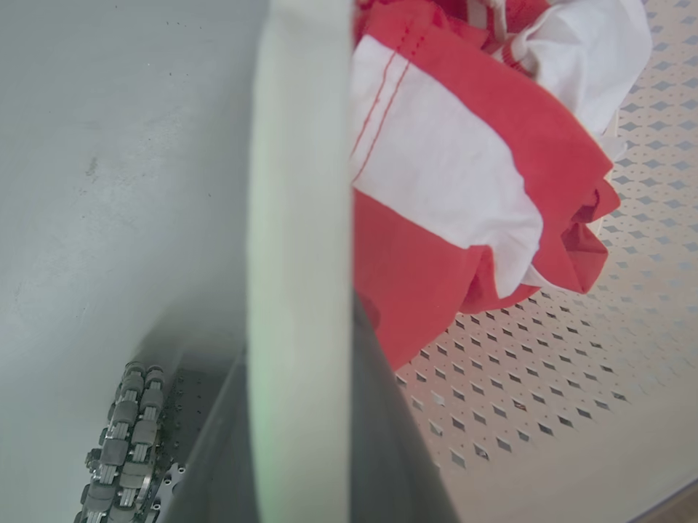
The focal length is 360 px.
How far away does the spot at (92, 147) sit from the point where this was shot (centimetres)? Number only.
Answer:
31.5
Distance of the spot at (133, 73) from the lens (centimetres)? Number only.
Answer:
30.5
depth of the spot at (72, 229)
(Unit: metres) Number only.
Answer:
0.334
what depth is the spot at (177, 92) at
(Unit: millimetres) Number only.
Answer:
323
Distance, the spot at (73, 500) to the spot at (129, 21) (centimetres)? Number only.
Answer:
59.1
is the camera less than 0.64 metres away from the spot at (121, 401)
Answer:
Yes
